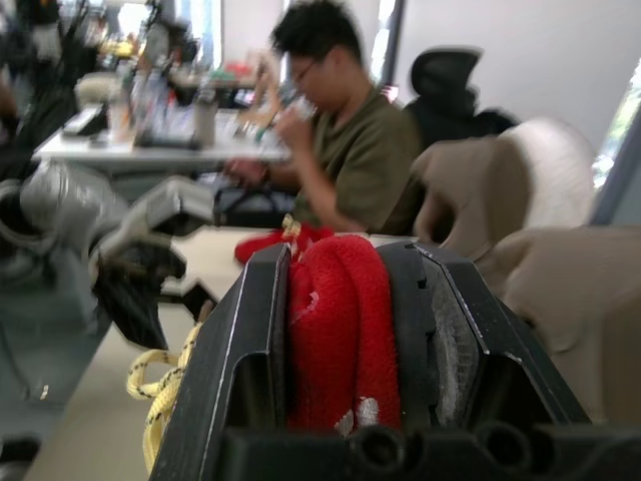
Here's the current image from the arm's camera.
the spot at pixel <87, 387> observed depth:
16 inches
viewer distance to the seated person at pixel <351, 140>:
37 inches
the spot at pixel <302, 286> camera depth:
3 inches
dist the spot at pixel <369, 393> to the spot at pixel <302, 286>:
1 inch
